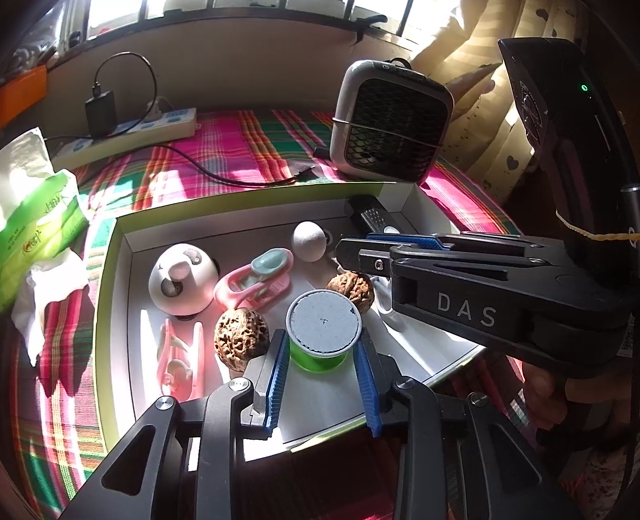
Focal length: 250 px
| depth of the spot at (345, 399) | 116 mm |
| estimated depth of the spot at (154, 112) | 265 mm |
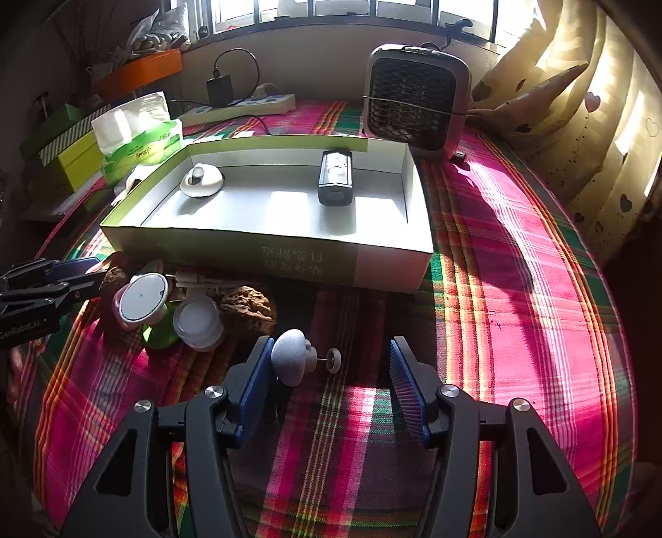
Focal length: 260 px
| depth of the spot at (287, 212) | 193 mm |
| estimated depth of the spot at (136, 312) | 103 mm |
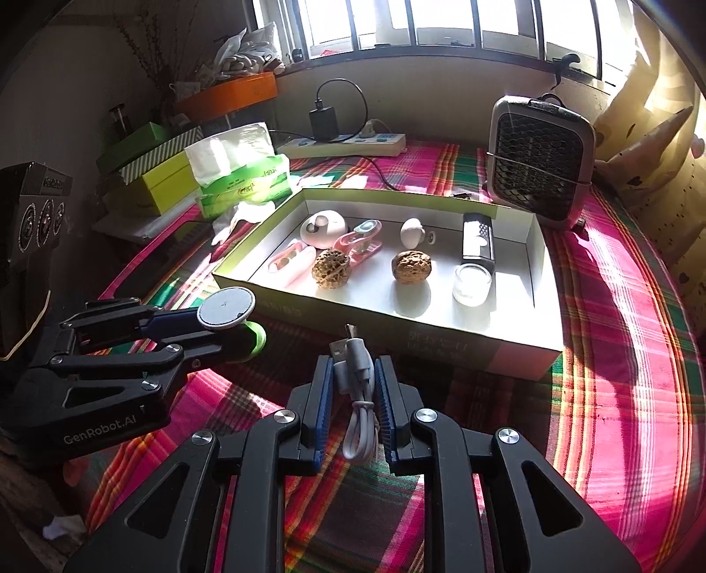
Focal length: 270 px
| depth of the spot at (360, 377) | 111 mm |
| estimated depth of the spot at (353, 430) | 101 mm |
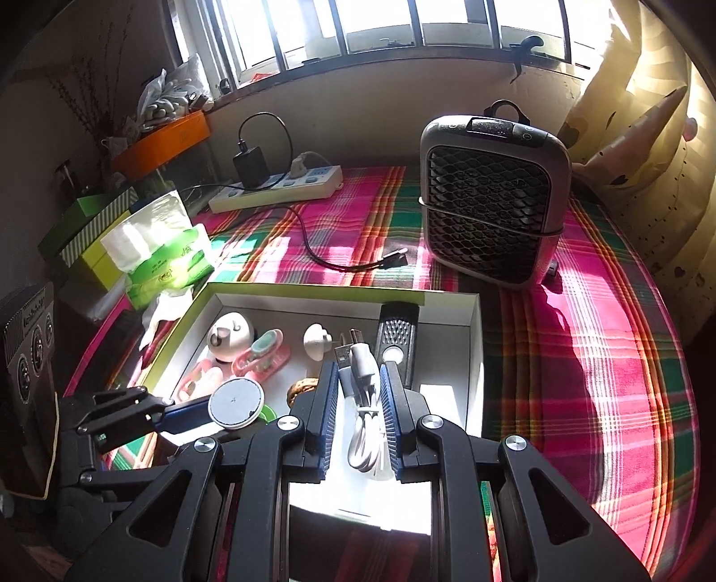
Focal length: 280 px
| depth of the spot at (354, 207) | 357 mm |
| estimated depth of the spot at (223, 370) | 208 mm |
